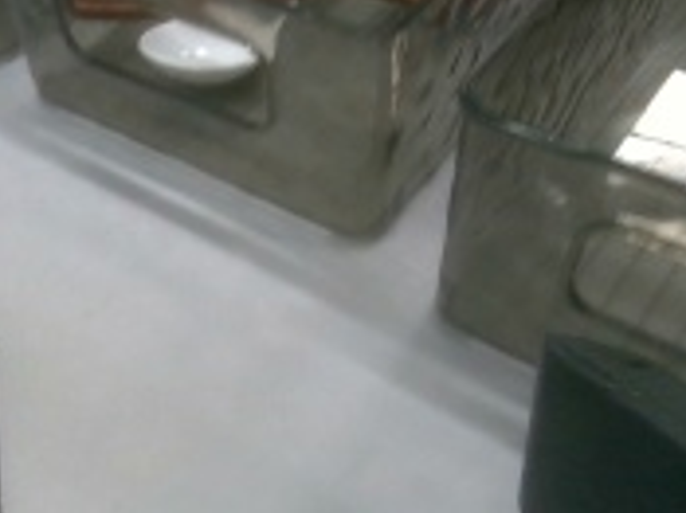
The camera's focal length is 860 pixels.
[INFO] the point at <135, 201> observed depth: 281 mm
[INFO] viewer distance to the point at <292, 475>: 218 mm
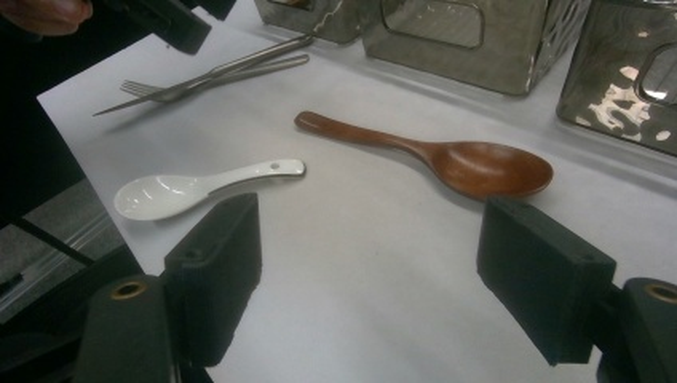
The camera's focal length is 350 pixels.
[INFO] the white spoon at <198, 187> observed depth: 251 mm
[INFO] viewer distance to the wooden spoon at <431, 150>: 216 mm
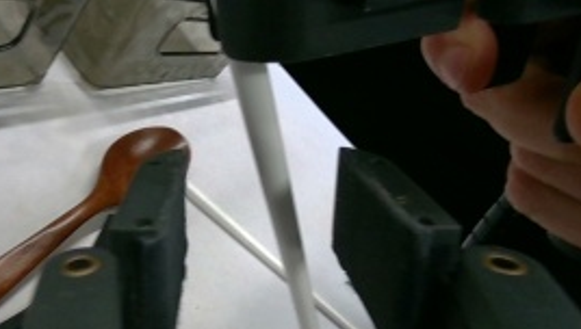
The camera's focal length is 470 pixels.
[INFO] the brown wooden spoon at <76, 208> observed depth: 204 mm
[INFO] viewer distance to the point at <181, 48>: 304 mm
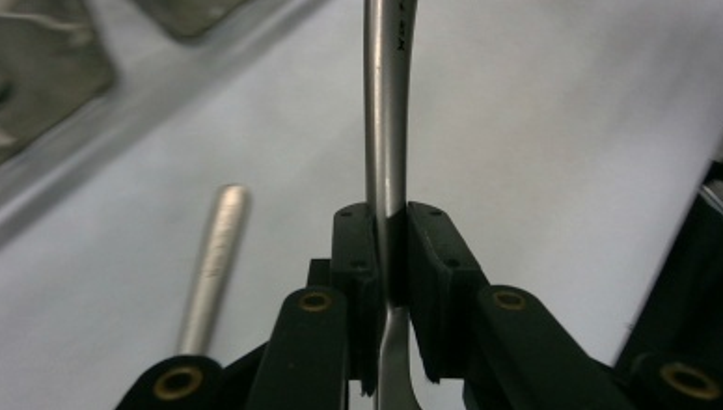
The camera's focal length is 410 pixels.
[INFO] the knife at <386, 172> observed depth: 88 mm
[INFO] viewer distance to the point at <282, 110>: 180 mm
